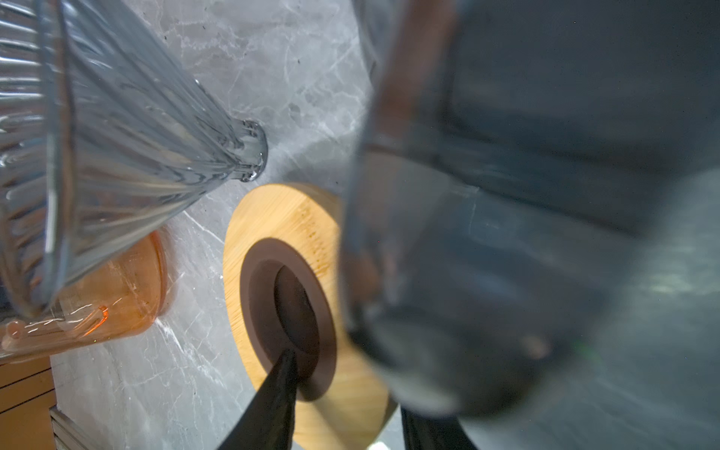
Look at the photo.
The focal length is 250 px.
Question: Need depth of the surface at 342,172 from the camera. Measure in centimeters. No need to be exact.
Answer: 11 cm.

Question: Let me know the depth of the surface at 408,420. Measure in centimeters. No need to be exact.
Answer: 8 cm or so.

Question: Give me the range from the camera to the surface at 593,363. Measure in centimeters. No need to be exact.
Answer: That's 8 cm.

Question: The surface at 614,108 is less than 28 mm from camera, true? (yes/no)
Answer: No

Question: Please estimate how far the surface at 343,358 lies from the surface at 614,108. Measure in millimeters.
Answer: It's about 102 mm.

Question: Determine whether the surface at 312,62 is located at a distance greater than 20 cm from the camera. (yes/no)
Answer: No

